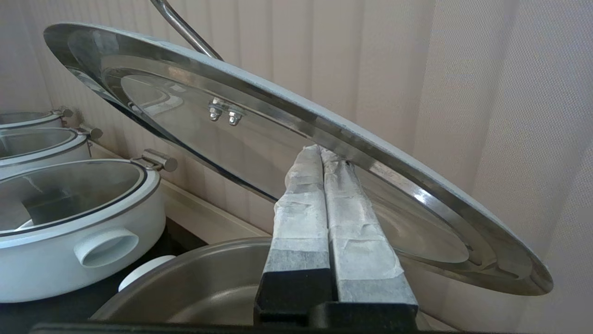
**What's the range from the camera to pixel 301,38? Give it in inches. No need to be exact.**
16 in.

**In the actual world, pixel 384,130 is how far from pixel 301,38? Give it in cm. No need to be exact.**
17 cm.

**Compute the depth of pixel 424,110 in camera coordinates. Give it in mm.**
323 mm.

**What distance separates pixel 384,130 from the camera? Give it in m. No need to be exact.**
0.36 m.

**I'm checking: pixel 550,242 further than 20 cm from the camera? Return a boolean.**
True

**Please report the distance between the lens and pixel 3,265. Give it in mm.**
396 mm.

